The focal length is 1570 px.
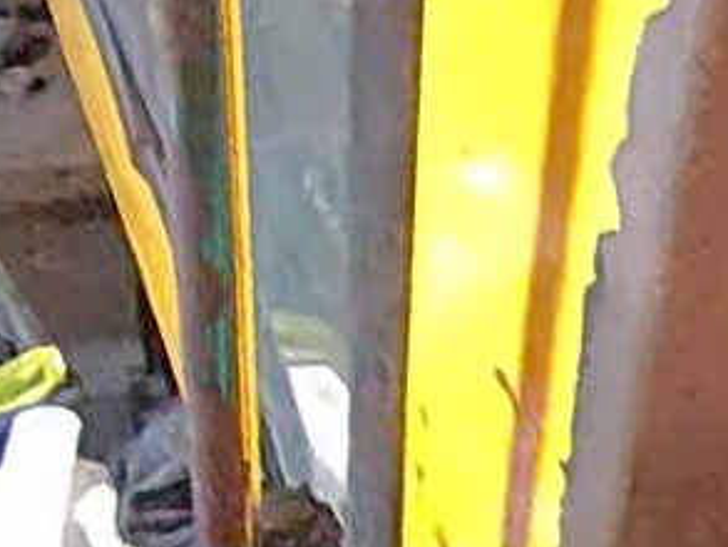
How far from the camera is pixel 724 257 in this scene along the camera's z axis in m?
0.222

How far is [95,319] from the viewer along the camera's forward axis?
1.364m

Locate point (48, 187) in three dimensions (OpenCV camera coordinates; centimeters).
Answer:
(-25.8, -7.0, 128.7)

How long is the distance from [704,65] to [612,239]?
0.036 meters

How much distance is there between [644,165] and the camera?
8.53 inches

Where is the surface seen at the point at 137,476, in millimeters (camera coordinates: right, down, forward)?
(-46, 41, 315)

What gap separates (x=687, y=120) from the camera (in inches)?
8.19

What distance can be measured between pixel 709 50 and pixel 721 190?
0.023 meters

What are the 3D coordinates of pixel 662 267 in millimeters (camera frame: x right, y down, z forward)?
(43, -1, 226)

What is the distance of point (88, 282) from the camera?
1.344 meters

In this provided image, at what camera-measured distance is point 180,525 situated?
312mm

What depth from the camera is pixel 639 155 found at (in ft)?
0.708

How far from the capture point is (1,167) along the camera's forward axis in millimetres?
1276

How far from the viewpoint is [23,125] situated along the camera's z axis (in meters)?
1.274

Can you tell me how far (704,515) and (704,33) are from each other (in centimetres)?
9.2
